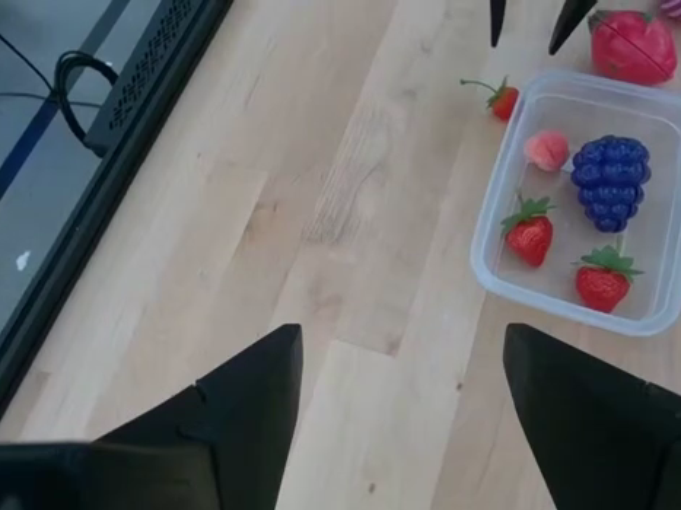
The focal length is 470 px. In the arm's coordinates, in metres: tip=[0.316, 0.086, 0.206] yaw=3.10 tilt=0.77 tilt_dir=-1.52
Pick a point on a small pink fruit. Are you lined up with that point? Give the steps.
Small pink fruit: at (547, 149)
Going straight down, the gripper lands at: (409, 431)
Error right in the image ≈ 0.107 m
Error up in the image ≈ 0.191 m
Image right, in the arm's axes = (cos(yaw), sin(yaw)) = (cos(3.10), sin(3.10)) = (-0.999, 0.042)
Image up, in the arm's axes = (-sin(yaw), cos(yaw)) = (-0.042, -0.999)
Move = error right × image right + error up × image up = 0.107 × (-0.999, 0.042) + 0.191 × (-0.042, -0.999) = (-0.115, -0.186) m
Target = tip + move = (0.316, 0.086) + (-0.115, -0.186) = (0.201, -0.100) m
Length of the move = √((-0.115)² + (-0.186)²) = 0.219 m
Lined up (within 0.02 m)? 0.219 ≥ 0.02, so no
